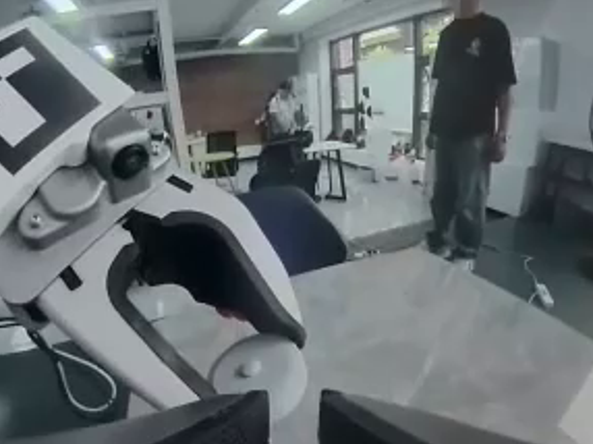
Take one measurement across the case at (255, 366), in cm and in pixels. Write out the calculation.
True size ≈ 4.4 cm
Opposite edges: (224, 351), (304, 391)
Size in pixels = √((304 - 224)² + (391 - 351)²) = 89 px
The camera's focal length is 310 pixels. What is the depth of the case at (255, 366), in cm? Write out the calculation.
Distance from the camera = focal length × true size / size in pixels = 310 × 4.4 / 89 = 15.3 cm
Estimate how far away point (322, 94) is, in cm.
566.8
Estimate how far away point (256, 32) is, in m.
4.604
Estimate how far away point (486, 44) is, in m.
1.276
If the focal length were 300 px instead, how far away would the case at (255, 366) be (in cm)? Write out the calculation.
Distance from the camera = focal length × true size / size in pixels = 300 × 4.4 / 89 = 14.8 cm
